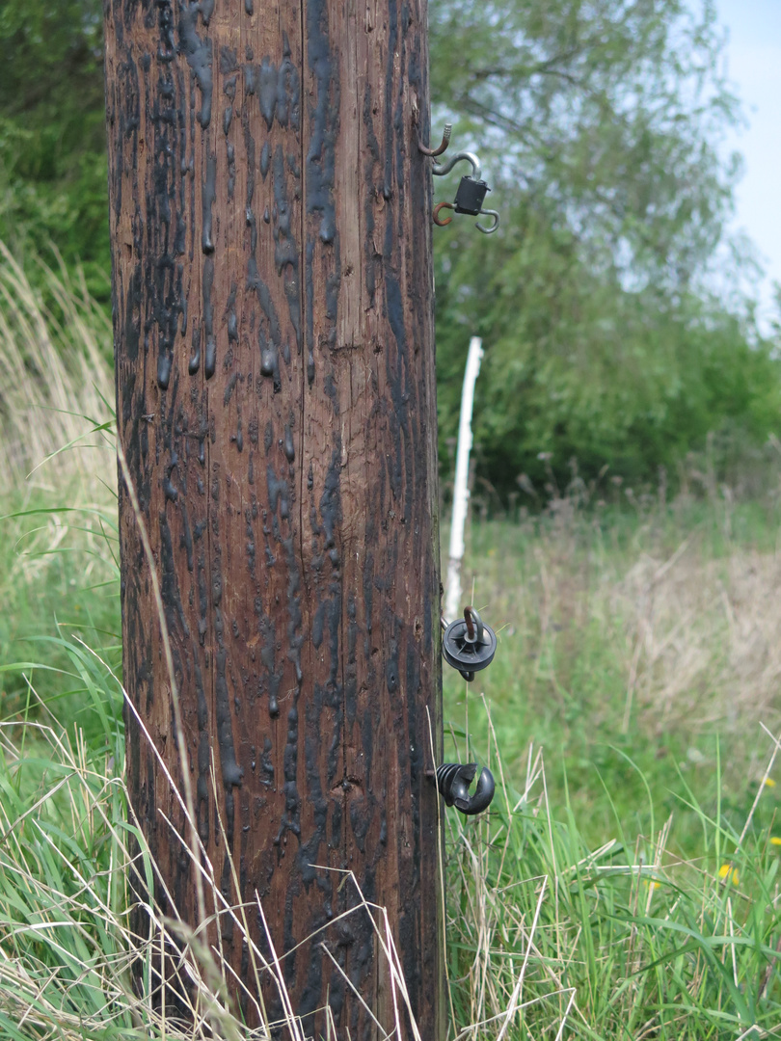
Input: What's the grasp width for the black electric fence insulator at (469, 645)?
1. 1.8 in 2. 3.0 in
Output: 1
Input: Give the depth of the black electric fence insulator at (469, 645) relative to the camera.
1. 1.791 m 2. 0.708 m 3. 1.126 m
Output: 3
